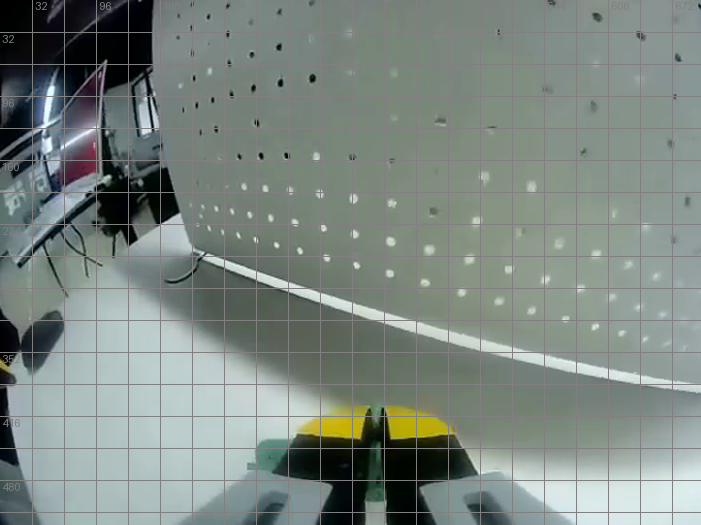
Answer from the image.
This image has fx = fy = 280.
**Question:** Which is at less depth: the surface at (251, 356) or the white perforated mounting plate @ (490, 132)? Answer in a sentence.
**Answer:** Between the surface at (251, 356) and the white perforated mounting plate @ (490, 132), the one closer to the camera is the white perforated mounting plate @ (490, 132).

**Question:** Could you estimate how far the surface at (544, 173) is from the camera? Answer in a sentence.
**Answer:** Looking through the camera, the surface at (544, 173) is about 4.5 inches away.

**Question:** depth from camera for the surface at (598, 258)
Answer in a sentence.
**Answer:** The surface at (598, 258) lies at roughly 4.6 inches from the camera.

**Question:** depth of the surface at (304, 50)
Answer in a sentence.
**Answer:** By my estimate, the surface at (304, 50) is 5.3 inches from the camera.

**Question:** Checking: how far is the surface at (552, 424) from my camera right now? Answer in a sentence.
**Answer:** The surface at (552, 424) is at a depth of 5.2 inches.

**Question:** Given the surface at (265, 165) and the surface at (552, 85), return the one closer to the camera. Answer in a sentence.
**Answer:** Depth-wise, of the surface at (265, 165) and the surface at (552, 85), the nearer is the surface at (552, 85).

